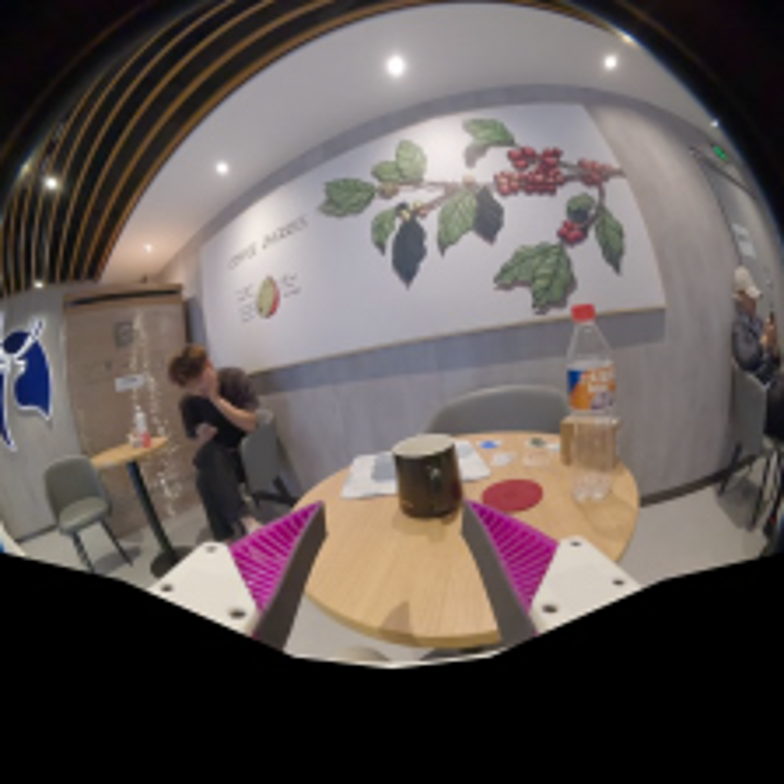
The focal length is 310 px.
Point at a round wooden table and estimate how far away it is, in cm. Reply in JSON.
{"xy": [393, 579], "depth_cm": 29.3}
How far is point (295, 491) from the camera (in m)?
2.251
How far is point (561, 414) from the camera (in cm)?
103.2
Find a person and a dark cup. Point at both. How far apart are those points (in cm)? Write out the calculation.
Person: at (218, 435), depth ≈ 159.0 cm
Dark cup: at (425, 477), depth ≈ 39.9 cm
Difference across the image ≈ 107.9 cm
Depth difference = 159.0 - 39.9 = 119.1 cm
Straight-line distance = √(difference across the image² + depth difference²) = √(107.9² + 119.1²) = 160.7 cm
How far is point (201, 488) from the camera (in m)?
1.483
